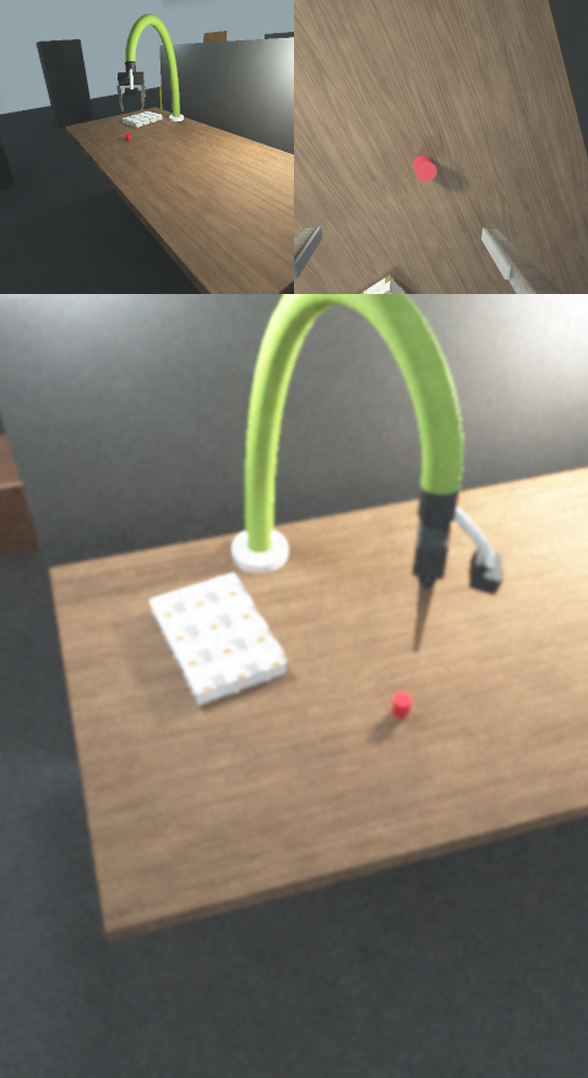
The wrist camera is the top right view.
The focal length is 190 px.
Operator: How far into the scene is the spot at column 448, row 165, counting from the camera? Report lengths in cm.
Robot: 25.6 cm
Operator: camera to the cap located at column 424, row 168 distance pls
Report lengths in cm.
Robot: 21.8 cm
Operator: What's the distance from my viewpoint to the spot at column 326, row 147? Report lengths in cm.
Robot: 21.1 cm
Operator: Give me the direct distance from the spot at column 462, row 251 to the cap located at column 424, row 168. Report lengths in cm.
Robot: 15.7 cm
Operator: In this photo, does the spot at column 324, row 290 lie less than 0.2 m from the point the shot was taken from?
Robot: Nope
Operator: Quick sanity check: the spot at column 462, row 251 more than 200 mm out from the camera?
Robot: Yep
